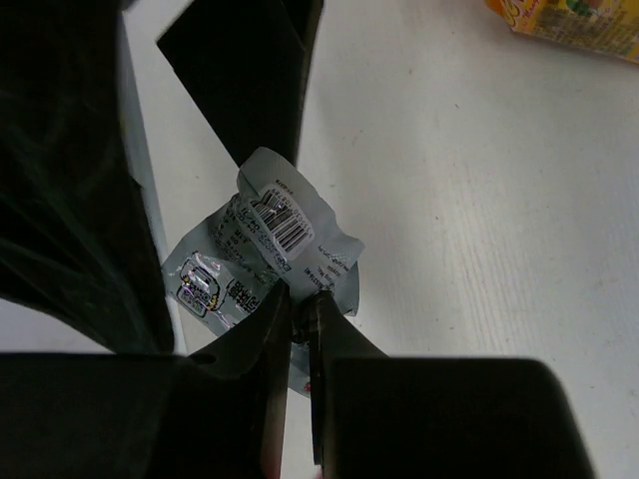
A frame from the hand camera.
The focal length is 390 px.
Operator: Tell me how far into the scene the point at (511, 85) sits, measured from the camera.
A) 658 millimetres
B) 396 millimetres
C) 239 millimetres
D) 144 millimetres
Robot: C)
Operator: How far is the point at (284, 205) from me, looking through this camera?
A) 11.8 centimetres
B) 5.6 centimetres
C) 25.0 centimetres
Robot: A)
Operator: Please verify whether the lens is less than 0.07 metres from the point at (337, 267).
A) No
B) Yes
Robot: A)
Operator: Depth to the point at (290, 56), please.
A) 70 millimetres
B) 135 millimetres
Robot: B)
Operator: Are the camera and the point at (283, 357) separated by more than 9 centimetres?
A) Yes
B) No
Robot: A)
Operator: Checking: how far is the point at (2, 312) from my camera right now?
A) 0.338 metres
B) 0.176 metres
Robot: A)
